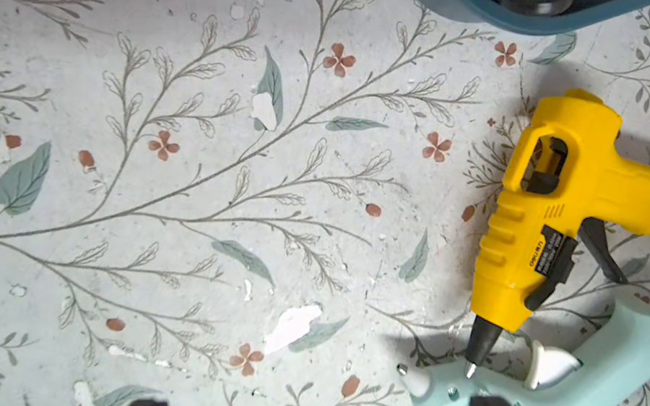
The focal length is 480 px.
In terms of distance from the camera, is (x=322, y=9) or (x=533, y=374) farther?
(x=533, y=374)

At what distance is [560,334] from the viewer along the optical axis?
0.267 metres

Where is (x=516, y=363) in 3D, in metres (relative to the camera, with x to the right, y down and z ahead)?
(0.101, 0.078, 0.265)

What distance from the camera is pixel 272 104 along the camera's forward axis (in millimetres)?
216

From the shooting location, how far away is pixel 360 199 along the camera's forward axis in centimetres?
23.1

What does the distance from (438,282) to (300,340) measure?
73 mm

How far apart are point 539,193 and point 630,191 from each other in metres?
0.046

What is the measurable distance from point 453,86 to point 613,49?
0.086 m

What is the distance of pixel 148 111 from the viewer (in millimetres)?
209

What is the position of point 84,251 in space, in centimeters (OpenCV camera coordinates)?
(-10.6, 1.9, 21.9)

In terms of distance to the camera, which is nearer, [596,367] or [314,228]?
[314,228]

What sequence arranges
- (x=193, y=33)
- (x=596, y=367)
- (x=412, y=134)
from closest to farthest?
(x=193, y=33), (x=412, y=134), (x=596, y=367)

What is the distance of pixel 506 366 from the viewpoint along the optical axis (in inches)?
10.42

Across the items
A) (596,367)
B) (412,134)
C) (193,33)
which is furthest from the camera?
(596,367)

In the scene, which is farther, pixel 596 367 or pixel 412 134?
pixel 596 367

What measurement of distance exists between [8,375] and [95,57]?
0.138m

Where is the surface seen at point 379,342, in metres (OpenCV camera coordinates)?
(0.027, 0.063, 0.248)

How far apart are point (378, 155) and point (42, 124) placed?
0.479 feet

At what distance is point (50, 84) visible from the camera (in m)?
0.202

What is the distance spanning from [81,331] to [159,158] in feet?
0.266

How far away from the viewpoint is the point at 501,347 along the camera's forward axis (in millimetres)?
260

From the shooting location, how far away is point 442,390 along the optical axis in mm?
237

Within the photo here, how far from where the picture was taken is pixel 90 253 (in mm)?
219
